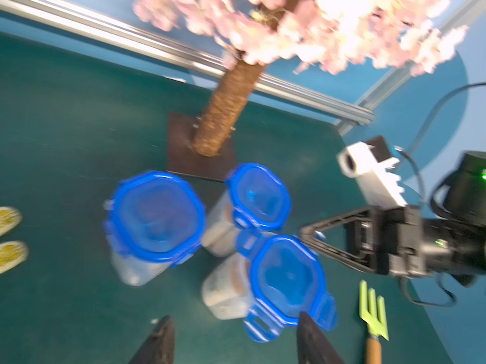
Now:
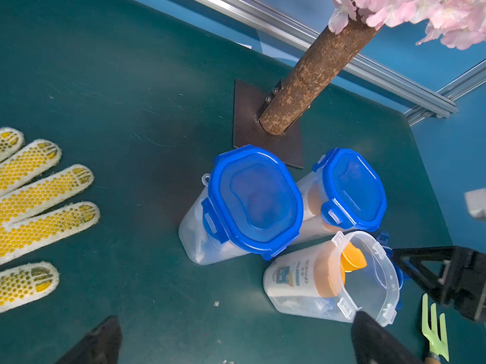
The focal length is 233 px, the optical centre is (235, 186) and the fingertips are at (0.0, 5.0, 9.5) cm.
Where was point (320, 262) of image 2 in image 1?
[235, 264]
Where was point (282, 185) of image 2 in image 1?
[185, 200]
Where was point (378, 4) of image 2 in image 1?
[250, 47]
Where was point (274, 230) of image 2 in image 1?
[176, 241]
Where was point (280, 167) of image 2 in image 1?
[183, 185]
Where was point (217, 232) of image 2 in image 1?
[121, 250]
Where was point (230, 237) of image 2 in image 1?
[131, 252]
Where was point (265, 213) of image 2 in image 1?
[167, 226]
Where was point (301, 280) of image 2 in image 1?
[225, 283]
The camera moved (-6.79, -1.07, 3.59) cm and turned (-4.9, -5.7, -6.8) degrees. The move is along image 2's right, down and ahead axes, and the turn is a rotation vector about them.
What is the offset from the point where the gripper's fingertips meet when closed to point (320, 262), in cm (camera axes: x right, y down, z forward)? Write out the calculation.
Same point in image 1: (235, 264)
Lens distortion: small
Without the rotation = (235, 264) rotated by (4.9, 5.7, 6.8) degrees = (250, 243)
Parallax in x = 250 - 320 = -70 px
Pixels from centre = 250 - 235 = 15 px
Depth = (focal length * move right - pixels from centre * move ahead) / parallax = (233 * (-6.79) - 15 * 3.59) / (-70) = (-1582.07 - 53.85) / (-70) = -1635.92 / (-70) = 23.4 cm
Right of the camera ≈ 8.5 cm
Down from the camera ≈ 7.0 cm
Offset = (right, down, depth) - fingertips = (8.5, 7.0, 23.4) - (0.0, 5.0, 9.5) = (8.5, 2.0, 13.9) cm
If I closed now, would that point be between the fingertips? no
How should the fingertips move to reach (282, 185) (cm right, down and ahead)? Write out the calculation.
Same point in image 1: (185, 200)
Lens distortion: small
Without the rotation = (185, 200) rotated by (4.9, 5.7, 6.8) degrees = (209, 175)
Parallax in x = 209 - 282 = -73 px
Pixels from centre = 209 - 235 = -26 px
Depth = (focal length * move right - pixels from centre * move ahead) / parallax = (233 * (-6.79) - (-26) * 3.59) / (-73) = (-1582.07 - (-93.34)) / (-73) = -1488.73 / (-73) = 20.4 cm
Right of the camera = (x - centre x) * depth / focal length = (282 - 235) * 20.4 / 233 = 4.1 cm
Down from the camera = (y - centre y) * depth / focal length = (185 - 186) * 20.4 / 233 = -0.1 cm
Offset = (right, down, depth) - fingertips = (4.1, -0.1, 20.4) - (0.0, 5.0, 9.5) = (4.1, -5.1, 10.9) cm
If I closed now, would that point be between the fingertips? no
